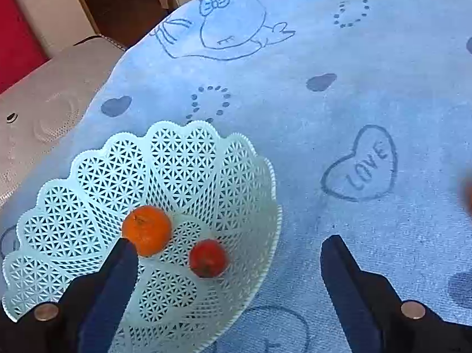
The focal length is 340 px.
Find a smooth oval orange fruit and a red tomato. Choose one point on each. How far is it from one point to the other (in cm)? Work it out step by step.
Smooth oval orange fruit: pixel (147, 227), depth ~ 24.2 cm
Red tomato: pixel (205, 257), depth ~ 22.5 cm
Offset across the image ~ 4.7 cm
Depth offset = 24.2 - 22.5 = 1.7 cm
Distance = sqrt(offset across the image**2 + depth offset**2) = sqrt(4.7**2 + 1.7**2) = 5.0 cm
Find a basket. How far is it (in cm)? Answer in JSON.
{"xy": [211, 184], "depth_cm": 27.8}
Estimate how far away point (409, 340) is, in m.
0.064
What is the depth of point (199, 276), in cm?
23.1
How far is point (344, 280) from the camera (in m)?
0.092
